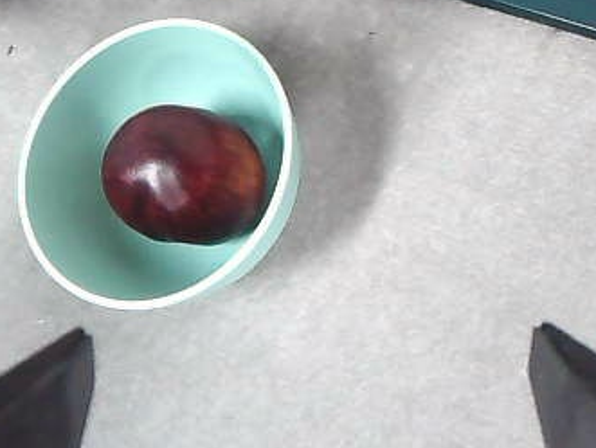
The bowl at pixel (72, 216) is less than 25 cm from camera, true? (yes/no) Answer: No.
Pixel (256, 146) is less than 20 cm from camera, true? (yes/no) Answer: No.
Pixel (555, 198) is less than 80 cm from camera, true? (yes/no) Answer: Yes.
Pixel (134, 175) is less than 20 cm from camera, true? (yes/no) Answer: No.
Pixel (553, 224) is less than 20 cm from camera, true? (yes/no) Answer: No.
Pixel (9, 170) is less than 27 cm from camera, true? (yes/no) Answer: No.
